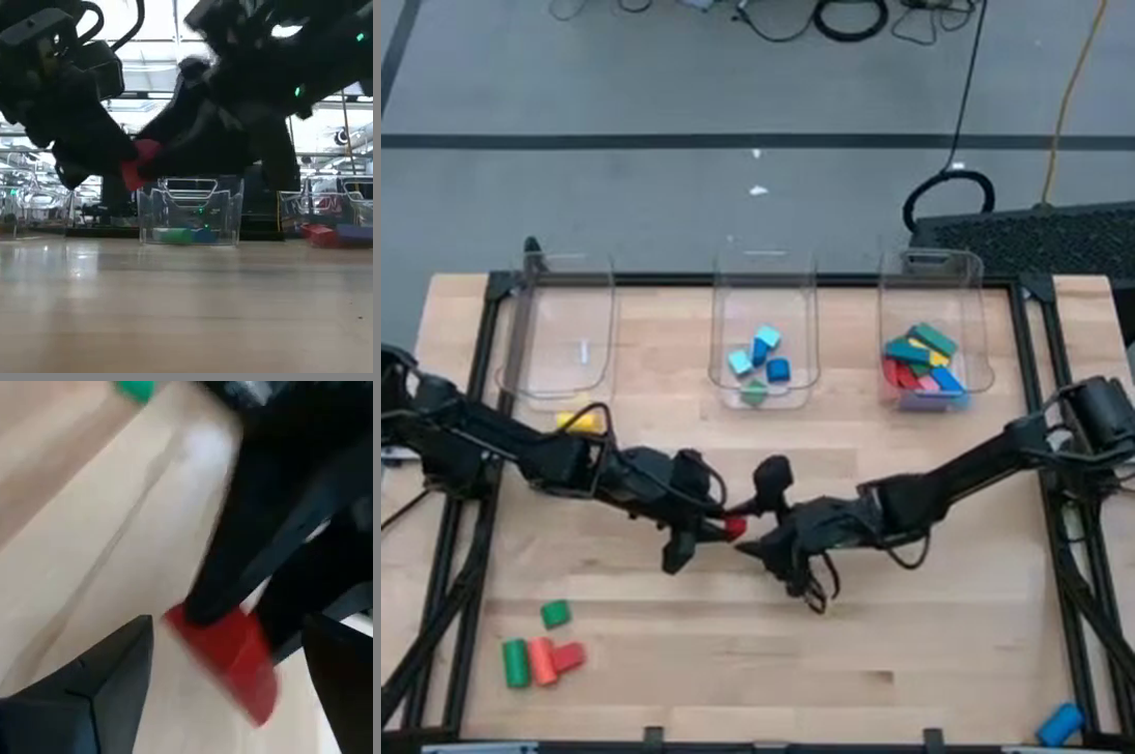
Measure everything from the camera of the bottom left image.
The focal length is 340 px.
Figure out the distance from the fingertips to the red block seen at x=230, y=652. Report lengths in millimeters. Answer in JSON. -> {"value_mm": 12}
